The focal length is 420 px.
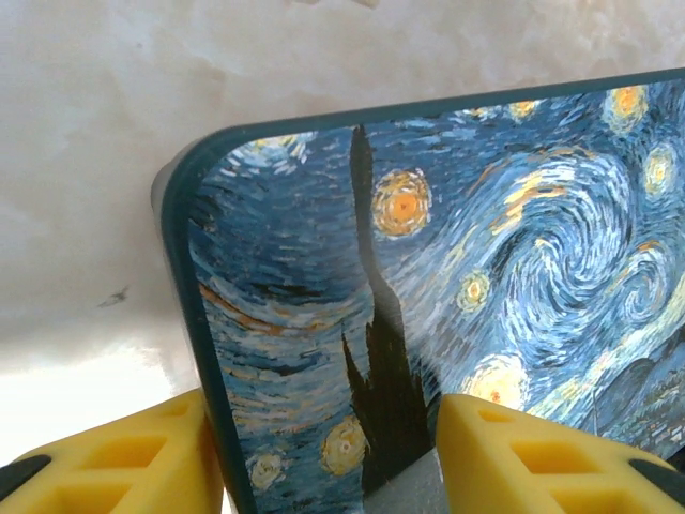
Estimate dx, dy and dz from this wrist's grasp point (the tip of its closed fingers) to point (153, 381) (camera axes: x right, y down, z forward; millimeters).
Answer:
(-59, 4, 40)

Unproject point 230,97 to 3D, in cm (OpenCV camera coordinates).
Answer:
(-3.3, -5.1, 13.2)

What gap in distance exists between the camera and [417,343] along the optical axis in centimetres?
8.3

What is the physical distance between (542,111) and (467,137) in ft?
0.07

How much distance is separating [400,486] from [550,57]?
0.21 m

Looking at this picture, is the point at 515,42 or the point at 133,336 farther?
the point at 515,42

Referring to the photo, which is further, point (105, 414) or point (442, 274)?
point (105, 414)

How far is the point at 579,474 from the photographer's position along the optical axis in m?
0.06

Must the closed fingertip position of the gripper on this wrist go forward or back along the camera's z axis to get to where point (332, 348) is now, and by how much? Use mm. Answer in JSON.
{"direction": "back", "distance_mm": 20}

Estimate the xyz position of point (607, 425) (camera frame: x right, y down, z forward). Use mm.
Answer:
(81, 49, 125)

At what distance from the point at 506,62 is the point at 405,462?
181mm

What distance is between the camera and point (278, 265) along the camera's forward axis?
0.07 metres

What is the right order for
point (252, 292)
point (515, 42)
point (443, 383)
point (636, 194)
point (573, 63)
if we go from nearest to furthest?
point (252, 292) → point (443, 383) → point (636, 194) → point (515, 42) → point (573, 63)

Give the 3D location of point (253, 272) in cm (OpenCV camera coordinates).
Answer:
(-1.3, 0.2, 6.5)

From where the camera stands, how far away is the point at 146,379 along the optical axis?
13.2 centimetres

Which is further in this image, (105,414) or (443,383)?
(105,414)

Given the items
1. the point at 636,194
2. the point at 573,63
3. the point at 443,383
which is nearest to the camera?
the point at 443,383

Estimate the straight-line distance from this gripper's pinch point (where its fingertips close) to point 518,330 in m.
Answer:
0.05

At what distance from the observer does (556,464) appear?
0.07 m

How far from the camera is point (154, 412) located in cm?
7.9

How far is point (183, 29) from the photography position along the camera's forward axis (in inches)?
4.83

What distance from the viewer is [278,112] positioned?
0.14 m

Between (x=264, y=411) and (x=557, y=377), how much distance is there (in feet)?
0.26

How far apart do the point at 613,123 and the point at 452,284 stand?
0.06 meters

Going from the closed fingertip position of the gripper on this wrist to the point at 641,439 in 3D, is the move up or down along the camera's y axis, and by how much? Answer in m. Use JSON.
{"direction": "down", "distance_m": 0.024}

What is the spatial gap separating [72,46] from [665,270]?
0.18 m

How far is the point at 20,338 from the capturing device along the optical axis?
11.4 centimetres
